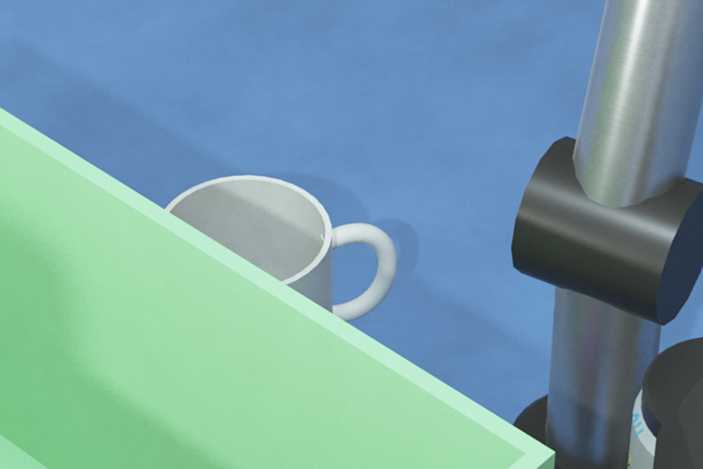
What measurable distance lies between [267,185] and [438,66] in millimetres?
247

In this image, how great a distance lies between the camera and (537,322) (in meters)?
1.361

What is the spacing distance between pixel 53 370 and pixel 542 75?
1.379 ft

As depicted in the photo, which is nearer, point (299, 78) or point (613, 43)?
point (613, 43)

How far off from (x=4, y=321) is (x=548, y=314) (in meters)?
0.301

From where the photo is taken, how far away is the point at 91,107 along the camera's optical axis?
1497mm

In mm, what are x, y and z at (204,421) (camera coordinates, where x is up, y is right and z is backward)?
(-83, -65, -1147)

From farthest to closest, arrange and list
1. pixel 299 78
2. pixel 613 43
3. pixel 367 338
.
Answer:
pixel 299 78 → pixel 613 43 → pixel 367 338

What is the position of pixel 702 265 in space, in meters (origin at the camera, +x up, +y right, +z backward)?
(-0.014, 0.159, -1.172)

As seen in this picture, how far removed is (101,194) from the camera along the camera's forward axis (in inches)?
43.65

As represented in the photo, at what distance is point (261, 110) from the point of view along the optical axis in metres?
1.495

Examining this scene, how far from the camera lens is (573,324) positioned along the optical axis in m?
1.171

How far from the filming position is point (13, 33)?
1.550m

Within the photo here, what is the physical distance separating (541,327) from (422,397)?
348 mm

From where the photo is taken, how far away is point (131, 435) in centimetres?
120.2

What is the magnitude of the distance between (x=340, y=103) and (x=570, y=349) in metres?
0.358

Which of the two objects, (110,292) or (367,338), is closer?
(367,338)

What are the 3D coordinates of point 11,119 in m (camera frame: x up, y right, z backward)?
(0.051, -0.150, -1.140)

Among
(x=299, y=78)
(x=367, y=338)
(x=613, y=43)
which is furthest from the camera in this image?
(x=299, y=78)

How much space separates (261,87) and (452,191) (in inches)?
5.66

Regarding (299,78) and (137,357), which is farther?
(299,78)

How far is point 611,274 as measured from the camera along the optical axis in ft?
3.700

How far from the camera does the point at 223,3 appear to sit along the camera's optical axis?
1.572m
